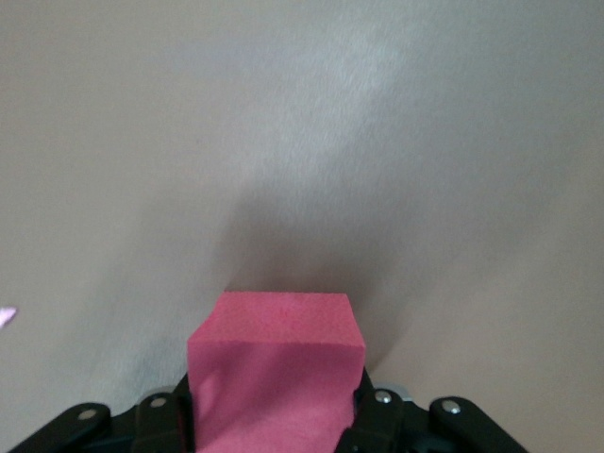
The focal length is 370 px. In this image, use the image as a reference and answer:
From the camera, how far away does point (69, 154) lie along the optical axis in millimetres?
172

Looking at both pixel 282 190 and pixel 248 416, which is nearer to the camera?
pixel 248 416

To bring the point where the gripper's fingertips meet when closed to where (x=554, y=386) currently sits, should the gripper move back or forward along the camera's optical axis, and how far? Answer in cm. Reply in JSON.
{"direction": "forward", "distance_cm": 1.9}

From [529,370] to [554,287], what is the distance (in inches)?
1.72

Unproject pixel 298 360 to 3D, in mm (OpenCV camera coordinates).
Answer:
(-2, 43, 117)

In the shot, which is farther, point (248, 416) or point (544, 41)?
point (544, 41)

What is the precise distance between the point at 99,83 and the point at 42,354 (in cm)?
13.5

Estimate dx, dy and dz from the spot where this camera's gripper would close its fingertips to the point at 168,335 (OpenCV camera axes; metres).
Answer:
(-0.056, -0.007, 0.016)

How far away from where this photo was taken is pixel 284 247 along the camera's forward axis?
17.6 centimetres

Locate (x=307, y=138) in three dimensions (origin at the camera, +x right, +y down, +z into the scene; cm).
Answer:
(0.1, -4.2, 17.2)

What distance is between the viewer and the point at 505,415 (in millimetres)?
184

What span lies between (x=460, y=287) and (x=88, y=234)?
18.3 cm

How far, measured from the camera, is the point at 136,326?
0.587 ft

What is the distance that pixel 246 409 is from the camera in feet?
0.385

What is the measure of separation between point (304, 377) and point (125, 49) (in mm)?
163

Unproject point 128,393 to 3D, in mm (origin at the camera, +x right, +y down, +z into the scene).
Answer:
(-88, 83, 182)

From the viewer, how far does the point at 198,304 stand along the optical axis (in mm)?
178

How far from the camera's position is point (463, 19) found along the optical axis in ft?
0.550

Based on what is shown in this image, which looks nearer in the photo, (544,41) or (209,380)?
(209,380)

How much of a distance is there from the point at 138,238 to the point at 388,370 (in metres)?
0.139

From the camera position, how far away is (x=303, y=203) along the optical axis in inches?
6.86

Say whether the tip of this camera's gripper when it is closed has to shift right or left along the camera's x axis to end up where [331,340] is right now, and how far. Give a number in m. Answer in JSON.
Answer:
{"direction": "right", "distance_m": 0.020}

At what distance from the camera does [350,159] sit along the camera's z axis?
0.173 m

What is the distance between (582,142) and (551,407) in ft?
0.437

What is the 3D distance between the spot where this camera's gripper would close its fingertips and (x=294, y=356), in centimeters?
5.1
